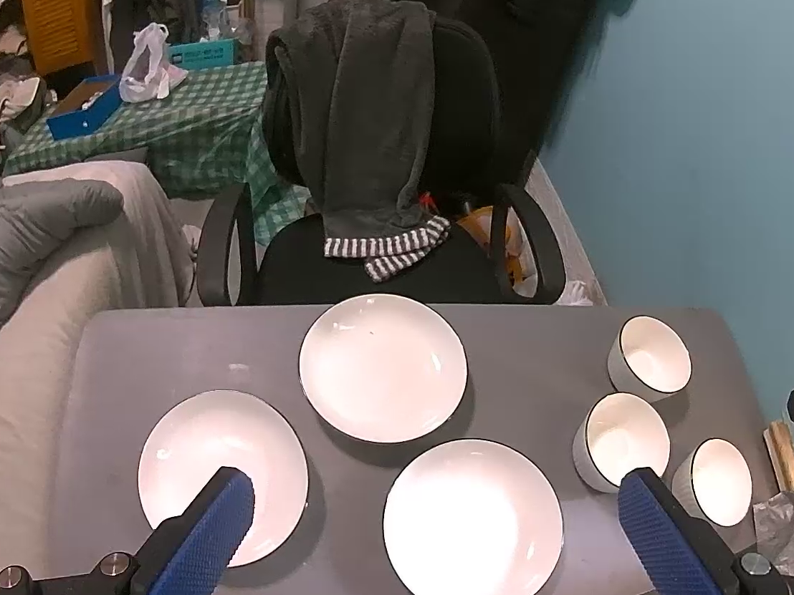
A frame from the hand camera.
To get the white plastic bag at (147,74) to the horizontal middle of the wrist-camera image, which way does it need to be moved sideways? right
From the camera's view, compared with the striped fabric at (390,255), is the white plastic bag at (147,74) right or left? left
With fingers that open to 99 millimetres, is the larger white bowl at (383,361) too wide for the gripper to close around it? True or false? true
Compared to the white plastic bag at (147,74), is the large white plate at (474,523) more to the left or to the right in this photo? right
From the striped fabric at (390,255), which vertical direction in the image leads to the larger white bowl at (383,361)? Say up or down. down
